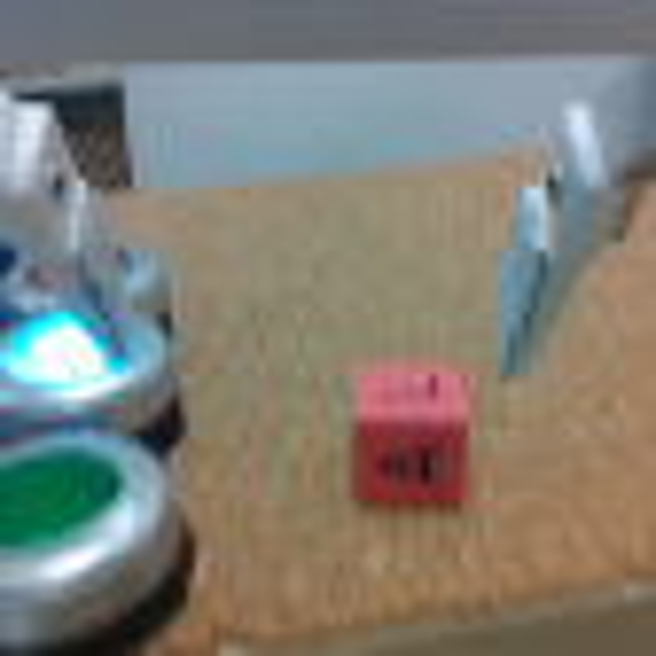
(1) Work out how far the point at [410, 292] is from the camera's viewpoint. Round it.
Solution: 41 cm
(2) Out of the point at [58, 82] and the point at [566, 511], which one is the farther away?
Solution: the point at [58, 82]
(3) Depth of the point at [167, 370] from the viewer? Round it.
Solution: 29 cm
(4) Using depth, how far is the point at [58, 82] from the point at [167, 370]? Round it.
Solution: 114 cm
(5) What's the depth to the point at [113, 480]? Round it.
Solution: 24 cm
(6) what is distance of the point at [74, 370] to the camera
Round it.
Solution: 28 cm
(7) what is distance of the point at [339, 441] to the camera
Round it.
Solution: 30 cm
